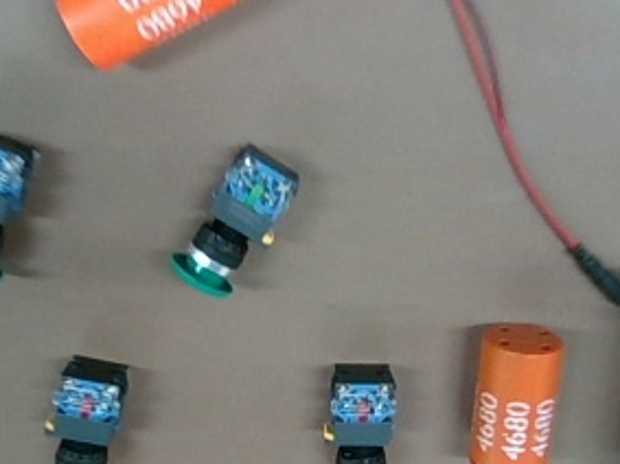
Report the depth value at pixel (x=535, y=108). around 0.456 m
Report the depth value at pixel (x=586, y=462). around 0.517 m
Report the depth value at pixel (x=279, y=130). around 0.462 m
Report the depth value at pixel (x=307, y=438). around 0.514 m
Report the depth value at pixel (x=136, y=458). around 0.518 m
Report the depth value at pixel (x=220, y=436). around 0.514 m
